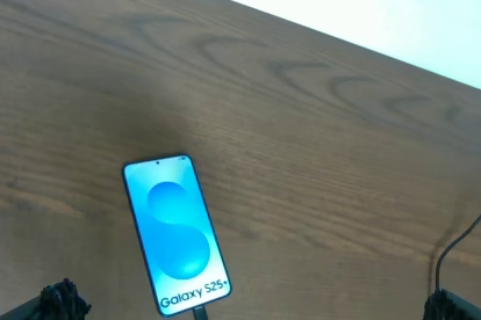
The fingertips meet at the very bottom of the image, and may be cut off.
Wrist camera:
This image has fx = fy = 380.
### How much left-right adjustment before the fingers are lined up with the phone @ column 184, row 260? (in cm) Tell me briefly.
Looks like 6.7 cm to the left.

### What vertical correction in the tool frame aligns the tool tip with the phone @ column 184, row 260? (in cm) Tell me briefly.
The gripper should go 16.1 cm down.

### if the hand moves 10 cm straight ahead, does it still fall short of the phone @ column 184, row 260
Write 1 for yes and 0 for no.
1

